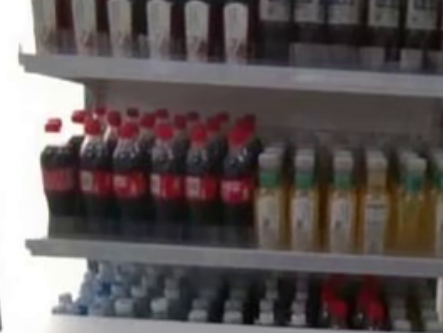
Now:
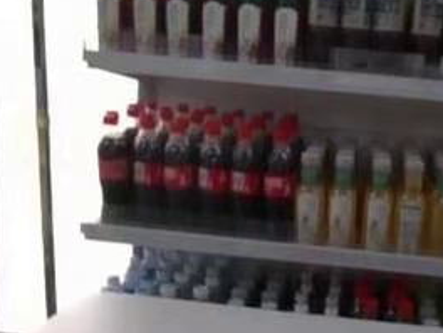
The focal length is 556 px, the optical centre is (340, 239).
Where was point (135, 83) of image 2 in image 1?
[80, 88]
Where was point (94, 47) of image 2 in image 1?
[31, 50]
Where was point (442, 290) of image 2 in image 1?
[411, 289]
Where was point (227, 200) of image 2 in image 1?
[182, 207]
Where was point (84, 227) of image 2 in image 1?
[30, 243]
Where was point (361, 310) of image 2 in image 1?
[329, 315]
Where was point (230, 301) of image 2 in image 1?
[191, 313]
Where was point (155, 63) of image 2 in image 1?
[99, 65]
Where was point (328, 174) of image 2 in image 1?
[287, 175]
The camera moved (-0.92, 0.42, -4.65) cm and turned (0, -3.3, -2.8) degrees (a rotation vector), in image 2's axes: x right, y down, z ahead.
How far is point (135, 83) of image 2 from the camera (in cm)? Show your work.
Same point in image 1: (80, 88)
Lens distortion: small
Without the rotation = (80, 88) rotated by (0, 3.3, 2.8) degrees = (125, 80)
Shift in x = 125 - 135 = -10 px
Pixels from centre = 125 - 340 = -215 px
Depth = (focal length * move right - pixels from centre * move ahead) / shift = (556 * (-0.92) - (-215) * (-4.65)) / (-10) = (-511.52 - 999.75) / (-10) = -1511.27 / (-10) = 151.1 cm
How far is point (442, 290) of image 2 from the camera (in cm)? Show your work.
Same point in image 1: (411, 289)
Lens distortion: small
Without the rotation = (411, 289) rotated by (0, 3.3, 2.8) degrees = (441, 294)
Shift in y = 294 - 290 = 4 px, too small to triangulate
Depth: about 142.5 cm
